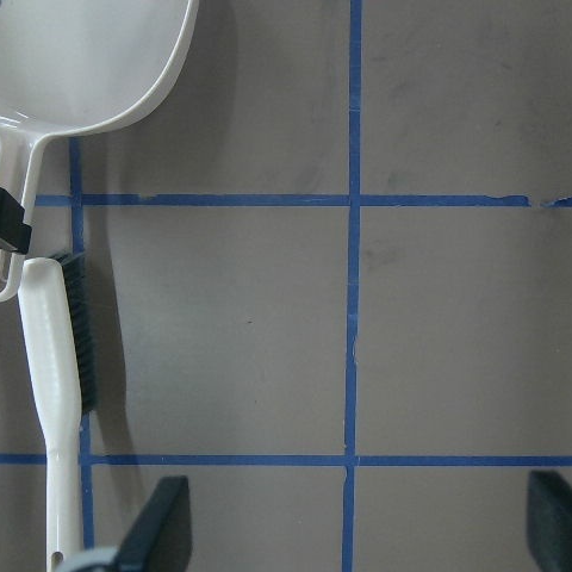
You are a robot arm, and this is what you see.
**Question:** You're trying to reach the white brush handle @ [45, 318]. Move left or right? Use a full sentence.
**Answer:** From the hand's current position, the white brush handle @ [45, 318] is to the left.

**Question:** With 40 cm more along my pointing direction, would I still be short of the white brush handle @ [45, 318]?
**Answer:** No.

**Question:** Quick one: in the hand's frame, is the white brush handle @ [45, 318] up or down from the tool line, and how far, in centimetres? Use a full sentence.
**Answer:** Measured in the wrist cam image, the white brush handle @ [45, 318]'s vertical distance from the end effector's aim line is 0.6 cm up.

